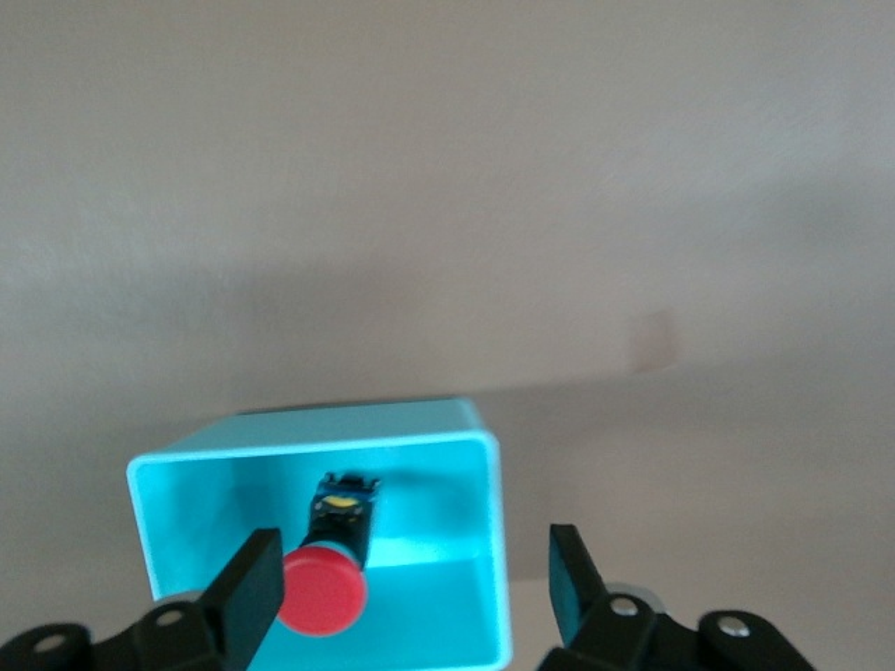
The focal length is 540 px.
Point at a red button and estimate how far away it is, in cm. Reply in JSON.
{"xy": [325, 600], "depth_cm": 21.5}
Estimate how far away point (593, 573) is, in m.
0.125
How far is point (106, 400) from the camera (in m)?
0.282
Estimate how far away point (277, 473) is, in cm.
28.9
